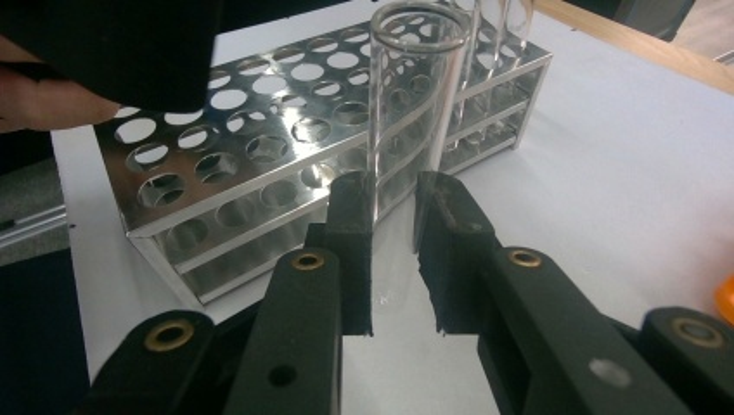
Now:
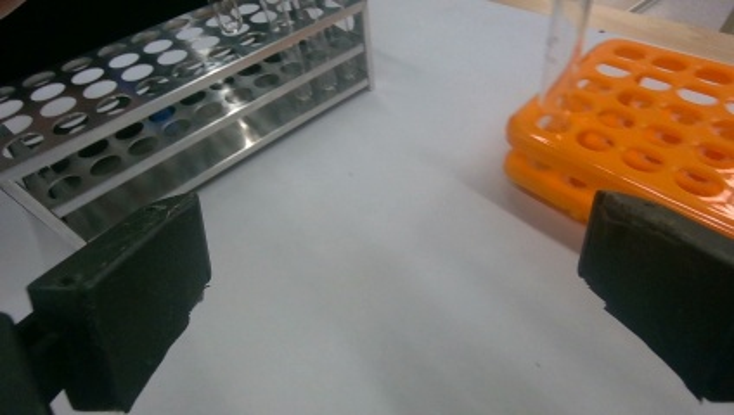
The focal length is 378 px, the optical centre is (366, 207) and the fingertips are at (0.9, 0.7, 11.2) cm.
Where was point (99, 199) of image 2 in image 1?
[218, 258]
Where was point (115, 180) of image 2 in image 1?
[237, 240]
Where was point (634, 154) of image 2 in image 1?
out of view
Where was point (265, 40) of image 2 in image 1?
[429, 88]
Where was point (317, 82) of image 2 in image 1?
[466, 136]
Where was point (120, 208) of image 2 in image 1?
[234, 266]
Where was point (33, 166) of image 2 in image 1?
[173, 221]
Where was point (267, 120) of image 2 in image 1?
[408, 176]
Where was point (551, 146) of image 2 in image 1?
out of view
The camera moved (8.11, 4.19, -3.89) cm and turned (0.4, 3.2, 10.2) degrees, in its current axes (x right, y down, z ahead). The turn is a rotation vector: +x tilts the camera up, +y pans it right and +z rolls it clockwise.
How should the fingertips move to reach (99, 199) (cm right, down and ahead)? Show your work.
Same point in image 1: (218, 258)
Lens distortion: small
With the camera's turn undone = (218, 258) rotated by (-0.4, -3.2, -10.2) degrees = (205, 290)
Shift in x = 205 - 99 = 106 px
Pixels from centre = 205 - 366 = -161 px
Depth = (focal length × move right - pixels from centre × move ahead) / shift = (378 × 8.11 - (-161) × (-3.89)) / 106 = (3065.58 - 626.29) / 106 = 2439.29 / 106 = 23.0 cm
Right of the camera ≈ -16.4 cm
Down from the camera ≈ -0.5 cm
From the fingertips = (right, down, depth) - fingertips = (-16.4, -0.5, 23.0) - (0.9, 0.7, 11.2) = (-17.3, -1.2, 11.8) cm
Is that point where the fingertips would close? no
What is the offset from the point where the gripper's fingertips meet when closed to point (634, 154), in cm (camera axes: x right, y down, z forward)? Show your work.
Same point in image 1: out of view, so can't triangulate
Depth ≈ 18.1 cm
Right of the camera ≈ 13.0 cm
Down from the camera ≈ -2.5 cm
From the fingertips = (right, down, depth) - fingertips = (13.0, -2.5, 18.1) - (0.9, 0.7, 11.2) = (12.1, -3.2, 6.9) cm
Is that point where the fingertips would close? no
